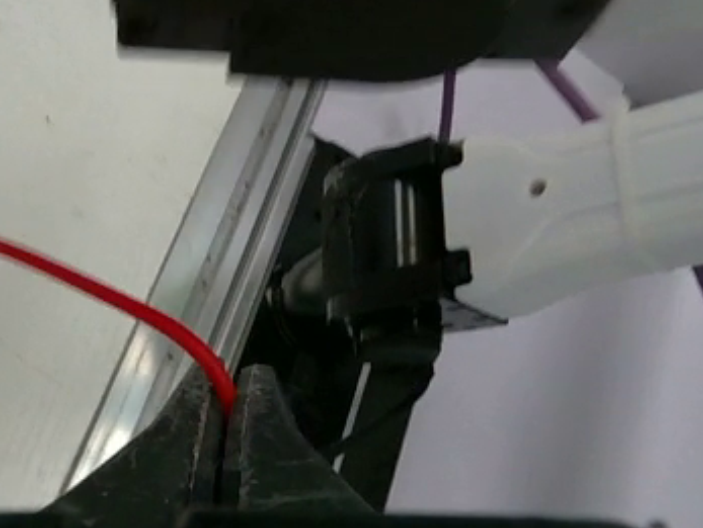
- distance camera to the spot at [606, 47]: 62.1 centimeters
- distance camera to the spot at [244, 233]: 44.5 centimeters
- distance camera to the spot at [302, 203]: 46.4 centimeters
- distance camera to the spot at [558, 261]: 28.3 centimeters
- distance camera to the spot at [292, 132]: 47.7 centimeters
